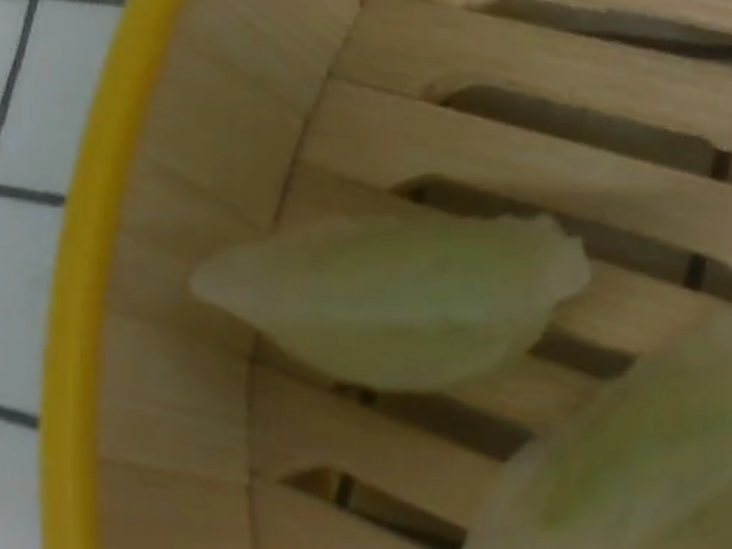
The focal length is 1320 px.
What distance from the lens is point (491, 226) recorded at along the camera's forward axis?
15.9 centimetres

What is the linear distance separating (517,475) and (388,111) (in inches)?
2.06

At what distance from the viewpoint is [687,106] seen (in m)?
0.157

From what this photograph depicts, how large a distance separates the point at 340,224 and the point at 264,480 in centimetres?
3.4

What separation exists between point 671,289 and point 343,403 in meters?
0.043

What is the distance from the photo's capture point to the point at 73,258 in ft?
0.510

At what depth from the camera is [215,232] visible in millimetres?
168

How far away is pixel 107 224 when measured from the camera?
15.6 centimetres

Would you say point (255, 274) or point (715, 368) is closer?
point (715, 368)

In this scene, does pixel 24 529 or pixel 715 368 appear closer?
pixel 715 368

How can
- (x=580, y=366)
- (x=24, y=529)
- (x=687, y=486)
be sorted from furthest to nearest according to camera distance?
(x=24, y=529) → (x=580, y=366) → (x=687, y=486)

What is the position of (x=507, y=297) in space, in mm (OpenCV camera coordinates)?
(16, 3, 153)

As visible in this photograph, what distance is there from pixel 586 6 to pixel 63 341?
0.076 metres

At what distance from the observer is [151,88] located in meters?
0.157

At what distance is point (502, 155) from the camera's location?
164mm

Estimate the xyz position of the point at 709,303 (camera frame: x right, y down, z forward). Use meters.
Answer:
(0.039, 0.003, 0.148)

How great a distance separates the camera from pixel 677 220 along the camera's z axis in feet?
0.498

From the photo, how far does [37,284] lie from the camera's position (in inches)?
9.30

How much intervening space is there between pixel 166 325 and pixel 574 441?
0.052 meters

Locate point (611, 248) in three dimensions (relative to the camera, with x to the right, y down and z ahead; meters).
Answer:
(0.029, -0.003, 0.155)

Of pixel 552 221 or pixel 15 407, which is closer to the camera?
pixel 552 221

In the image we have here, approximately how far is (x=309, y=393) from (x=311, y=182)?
1.10 inches

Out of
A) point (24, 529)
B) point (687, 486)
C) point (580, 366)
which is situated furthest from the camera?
point (24, 529)
